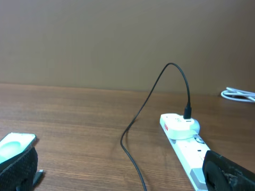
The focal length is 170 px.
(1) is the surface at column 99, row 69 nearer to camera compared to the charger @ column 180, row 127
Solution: No
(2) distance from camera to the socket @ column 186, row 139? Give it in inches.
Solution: The socket @ column 186, row 139 sits about 14.1 inches away.
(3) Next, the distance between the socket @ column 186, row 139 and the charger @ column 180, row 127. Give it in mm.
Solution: That's roughly 31 millimeters.
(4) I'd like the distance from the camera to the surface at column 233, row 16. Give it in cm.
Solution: That's 53.1 centimeters.
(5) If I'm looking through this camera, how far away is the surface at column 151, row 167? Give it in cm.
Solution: The camera is 32.3 centimeters from the surface at column 151, row 167.
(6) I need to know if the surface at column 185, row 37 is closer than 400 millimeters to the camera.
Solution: No
